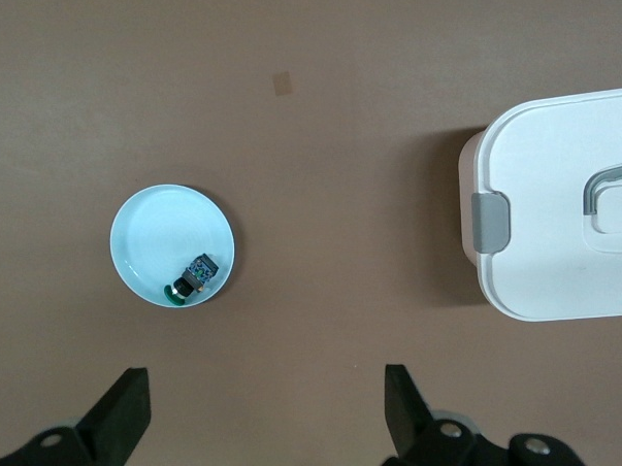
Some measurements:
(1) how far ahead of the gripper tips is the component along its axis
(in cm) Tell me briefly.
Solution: Estimated 40.3 centimeters.
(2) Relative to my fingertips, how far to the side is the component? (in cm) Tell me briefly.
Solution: Estimate: 13.3 centimeters to the left.
